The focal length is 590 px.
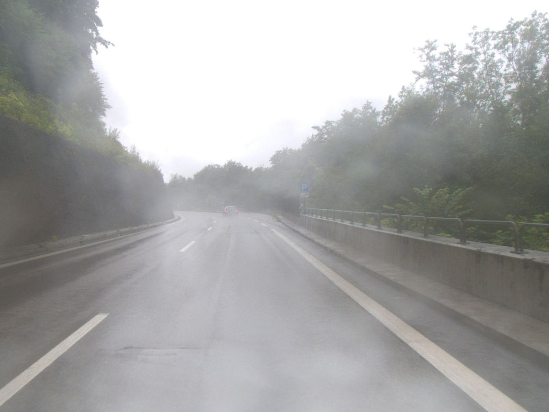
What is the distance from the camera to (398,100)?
2910 centimetres

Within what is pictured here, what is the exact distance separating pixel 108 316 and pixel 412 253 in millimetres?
6875

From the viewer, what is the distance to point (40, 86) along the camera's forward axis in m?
72.1

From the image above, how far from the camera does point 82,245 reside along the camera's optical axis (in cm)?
2377

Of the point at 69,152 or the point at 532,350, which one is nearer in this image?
the point at 532,350

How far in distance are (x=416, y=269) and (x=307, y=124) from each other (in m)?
26.8

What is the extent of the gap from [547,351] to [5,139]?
20199 mm

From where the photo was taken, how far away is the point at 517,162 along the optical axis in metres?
21.8

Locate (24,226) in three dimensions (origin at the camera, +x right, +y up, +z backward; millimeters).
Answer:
(-8768, -679, -20180)

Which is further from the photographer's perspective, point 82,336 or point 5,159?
point 5,159

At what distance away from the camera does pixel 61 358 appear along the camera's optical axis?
591 cm

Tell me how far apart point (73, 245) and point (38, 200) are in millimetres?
2216

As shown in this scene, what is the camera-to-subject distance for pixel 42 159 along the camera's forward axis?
81.4 ft

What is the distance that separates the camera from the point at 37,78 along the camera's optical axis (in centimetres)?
7253

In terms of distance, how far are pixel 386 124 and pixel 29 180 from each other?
1639 cm

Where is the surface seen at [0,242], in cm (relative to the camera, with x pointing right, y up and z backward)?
(-860, -109, -1805)

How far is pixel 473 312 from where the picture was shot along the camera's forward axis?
7.91m

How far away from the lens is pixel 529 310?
25.0 feet

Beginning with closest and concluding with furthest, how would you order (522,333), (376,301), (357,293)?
(522,333) < (376,301) < (357,293)

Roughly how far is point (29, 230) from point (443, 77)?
44.3 metres

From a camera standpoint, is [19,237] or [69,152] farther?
[69,152]

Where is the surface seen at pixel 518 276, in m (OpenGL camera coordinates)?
(3.21, -0.89, -7.84)

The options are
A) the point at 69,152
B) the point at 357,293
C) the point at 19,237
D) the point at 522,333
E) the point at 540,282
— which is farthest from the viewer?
the point at 69,152
